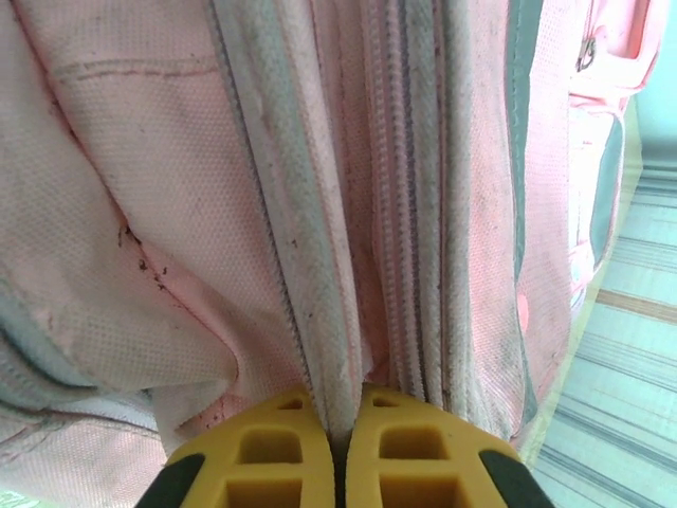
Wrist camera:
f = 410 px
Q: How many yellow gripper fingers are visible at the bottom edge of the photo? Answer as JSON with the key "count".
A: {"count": 2}
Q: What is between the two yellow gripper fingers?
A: A fold of the bag's grey and pink fabric edging
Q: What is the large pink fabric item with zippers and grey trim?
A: A bag
Q: Compute the depth of pixel [435, 232] in camera coordinates. I need it in centimetres. Roughly is fine. Answer in JSON.
A: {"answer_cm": 7}
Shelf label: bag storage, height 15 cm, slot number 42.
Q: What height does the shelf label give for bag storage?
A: The label gives a height of 15 cm.
Q: Range to pixel [423, 424] (centimetres)? Roughly is fine. Answer in JSON.
A: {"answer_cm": 7}
Q: I'd like the distance from the camera to the zipper tape @ [408, 192]. I need it in centimetres. Roughly is fine. Answer in JSON.
A: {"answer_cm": 7}
